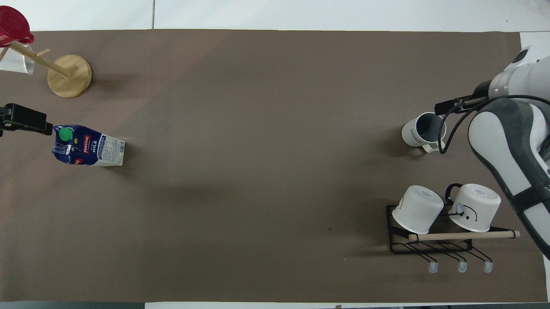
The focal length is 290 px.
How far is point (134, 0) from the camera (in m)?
0.916
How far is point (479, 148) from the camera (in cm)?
45.1
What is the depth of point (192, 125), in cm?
87.3
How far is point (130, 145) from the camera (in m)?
0.852
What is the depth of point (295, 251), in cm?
82.4
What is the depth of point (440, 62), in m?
0.883
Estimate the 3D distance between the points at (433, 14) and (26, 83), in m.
1.259
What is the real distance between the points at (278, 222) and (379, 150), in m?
0.360
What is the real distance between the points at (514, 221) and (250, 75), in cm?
87.2
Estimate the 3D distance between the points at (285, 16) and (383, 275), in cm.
81.7
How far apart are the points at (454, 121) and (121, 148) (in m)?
0.965
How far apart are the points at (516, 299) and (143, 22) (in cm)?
134.2
